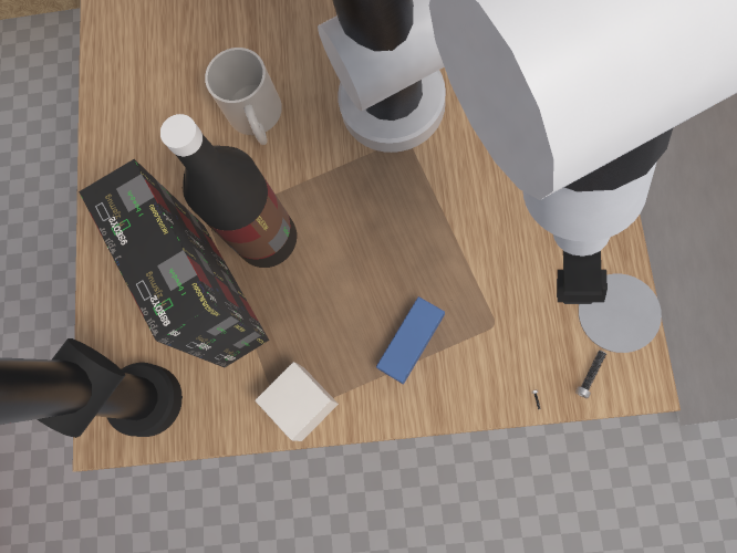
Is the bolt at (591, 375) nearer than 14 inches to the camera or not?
No.

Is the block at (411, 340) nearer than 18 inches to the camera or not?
No.

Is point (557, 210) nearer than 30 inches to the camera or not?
Yes.

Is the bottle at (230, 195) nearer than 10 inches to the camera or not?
No.

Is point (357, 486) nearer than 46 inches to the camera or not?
No.

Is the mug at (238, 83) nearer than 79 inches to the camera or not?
Yes.

